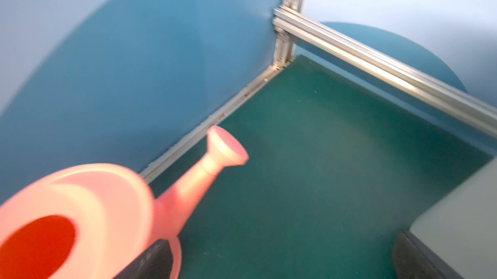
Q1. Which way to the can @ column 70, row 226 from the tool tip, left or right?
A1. left

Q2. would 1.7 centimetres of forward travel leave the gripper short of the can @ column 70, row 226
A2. yep

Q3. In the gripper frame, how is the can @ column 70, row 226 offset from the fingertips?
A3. left: 12.7 centimetres / down: 2.8 centimetres / forward: 3.3 centimetres

